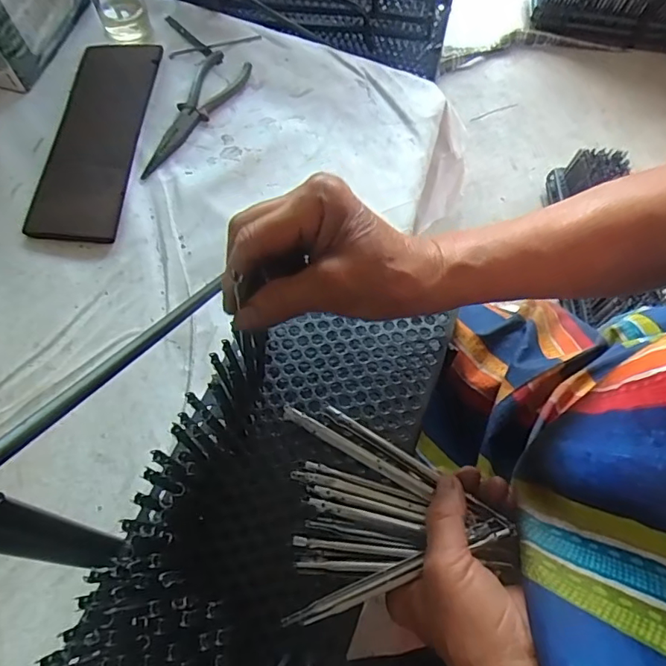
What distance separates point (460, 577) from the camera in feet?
0.866

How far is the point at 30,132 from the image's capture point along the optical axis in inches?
21.68

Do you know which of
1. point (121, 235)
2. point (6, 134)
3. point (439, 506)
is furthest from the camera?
point (6, 134)

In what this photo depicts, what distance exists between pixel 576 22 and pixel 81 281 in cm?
161.2

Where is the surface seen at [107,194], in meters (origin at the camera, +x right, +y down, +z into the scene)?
(-0.217, -0.133, 0.499)

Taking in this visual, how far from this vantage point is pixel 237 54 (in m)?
0.613

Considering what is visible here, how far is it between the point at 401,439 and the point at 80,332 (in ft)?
0.977

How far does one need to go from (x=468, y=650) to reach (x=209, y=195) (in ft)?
1.450

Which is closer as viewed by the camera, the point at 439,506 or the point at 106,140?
the point at 439,506

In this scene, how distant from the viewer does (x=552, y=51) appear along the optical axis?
4.953 ft

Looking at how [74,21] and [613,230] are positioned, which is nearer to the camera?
[613,230]

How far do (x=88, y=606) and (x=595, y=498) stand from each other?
0.235 meters

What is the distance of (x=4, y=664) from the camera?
341mm

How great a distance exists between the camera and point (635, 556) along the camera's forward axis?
0.221m

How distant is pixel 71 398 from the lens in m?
0.430

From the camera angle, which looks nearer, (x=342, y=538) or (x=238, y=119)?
(x=342, y=538)

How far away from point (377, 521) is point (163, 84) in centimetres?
52.9

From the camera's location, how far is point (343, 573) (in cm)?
29.3

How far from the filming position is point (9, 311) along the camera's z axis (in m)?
0.460

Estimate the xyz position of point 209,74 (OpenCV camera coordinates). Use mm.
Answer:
(-141, -296, 592)

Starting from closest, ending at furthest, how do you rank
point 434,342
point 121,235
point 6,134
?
point 434,342 → point 121,235 → point 6,134

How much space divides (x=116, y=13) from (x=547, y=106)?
1183mm

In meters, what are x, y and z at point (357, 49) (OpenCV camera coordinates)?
(0.036, -0.426, 0.777)
